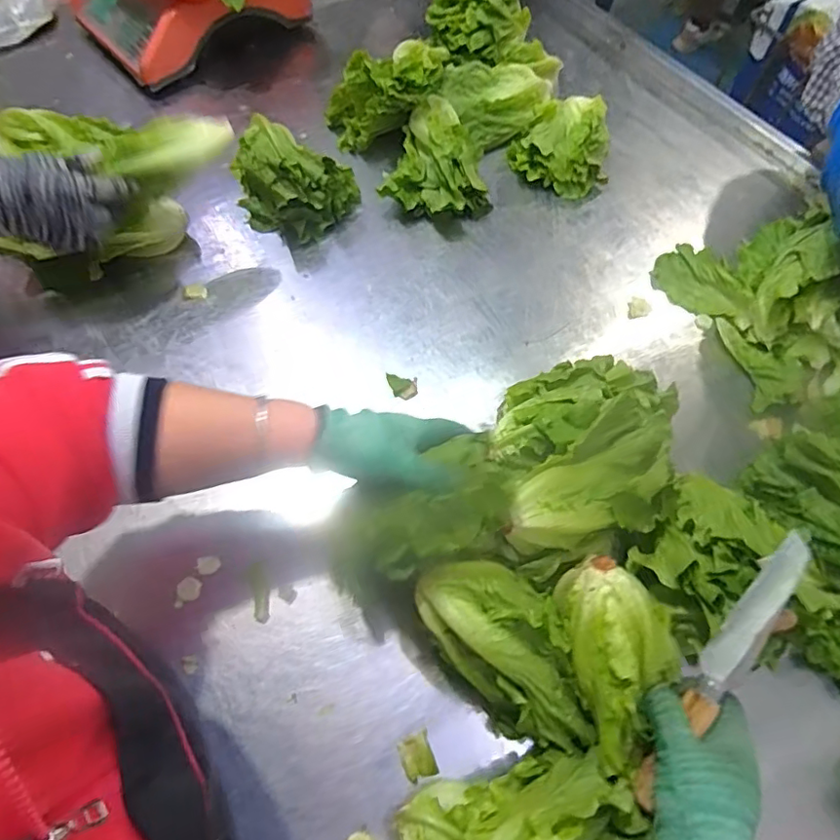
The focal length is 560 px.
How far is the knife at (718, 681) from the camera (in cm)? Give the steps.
Edges: (805, 543), (635, 796)
Physical span across the line of sight ≈ 20.3 cm
Apparent span = √((805 - 635)² + (796 - 543)²) = 305 px
Depth = focal length · physical span / apparent span = 560 · 20.3 / 305 = 37.3 cm
